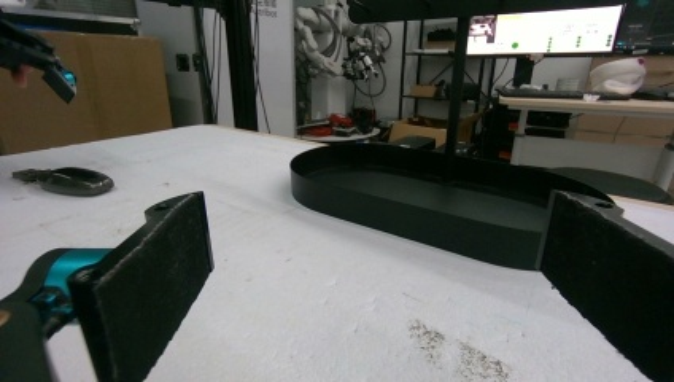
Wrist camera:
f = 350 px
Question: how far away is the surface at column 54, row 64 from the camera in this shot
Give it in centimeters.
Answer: 40.0 cm

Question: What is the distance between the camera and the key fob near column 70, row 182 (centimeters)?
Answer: 35.4 cm

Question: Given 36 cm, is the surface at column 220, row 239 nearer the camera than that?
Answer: yes

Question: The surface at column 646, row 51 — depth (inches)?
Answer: 53.0 in

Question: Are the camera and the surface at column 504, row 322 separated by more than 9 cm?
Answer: yes

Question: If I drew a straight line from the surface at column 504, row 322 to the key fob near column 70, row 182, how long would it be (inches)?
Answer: 16.1 in

